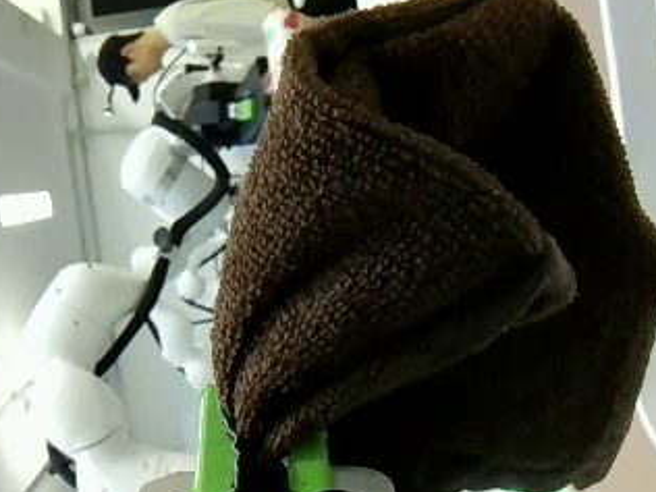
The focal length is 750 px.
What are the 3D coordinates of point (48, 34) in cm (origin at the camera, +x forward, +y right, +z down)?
(515.0, -203.3, -155.6)

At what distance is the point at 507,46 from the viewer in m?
0.117

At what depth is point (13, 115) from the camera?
4.454m

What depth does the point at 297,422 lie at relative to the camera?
0.118 meters

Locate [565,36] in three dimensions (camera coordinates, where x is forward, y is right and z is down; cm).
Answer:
(12.1, 4.1, -3.5)

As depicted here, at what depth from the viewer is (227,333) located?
12.2 centimetres

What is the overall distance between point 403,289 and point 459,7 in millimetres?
47

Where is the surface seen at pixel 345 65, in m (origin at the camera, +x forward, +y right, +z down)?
(0.114, 0.003, -0.028)

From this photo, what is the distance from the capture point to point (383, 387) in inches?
4.68

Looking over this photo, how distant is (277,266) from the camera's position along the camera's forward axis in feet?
0.384

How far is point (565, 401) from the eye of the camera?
0.136m

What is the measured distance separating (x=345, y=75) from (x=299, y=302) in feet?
0.116

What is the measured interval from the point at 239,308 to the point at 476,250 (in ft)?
0.126

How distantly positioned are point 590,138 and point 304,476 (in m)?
0.074

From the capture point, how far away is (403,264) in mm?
113

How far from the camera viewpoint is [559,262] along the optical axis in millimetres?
119
